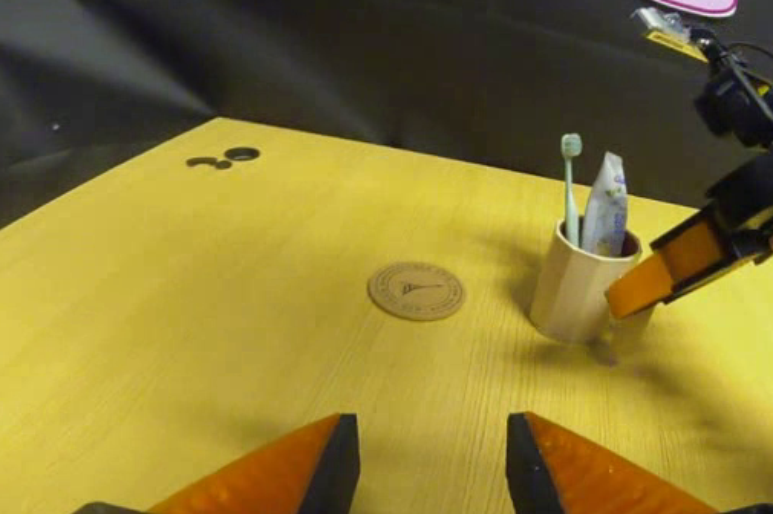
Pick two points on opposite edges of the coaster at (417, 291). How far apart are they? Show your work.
Real span ≈ 8.9 cm
Edge pixels: (368, 292), (463, 292)
Span in pixels = 463 - 368 = 95 px
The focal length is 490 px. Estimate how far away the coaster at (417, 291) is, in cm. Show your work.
Depth = focal length * real span / span in pixels = 490 * 8.9 / 95 = 45.9 cm
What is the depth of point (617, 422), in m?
0.323
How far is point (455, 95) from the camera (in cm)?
68.7
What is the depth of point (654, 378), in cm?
37.1
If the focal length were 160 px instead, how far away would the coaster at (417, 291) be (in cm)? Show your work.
Depth = focal length * real span / span in pixels = 160 * 8.9 / 95 = 15.0 cm
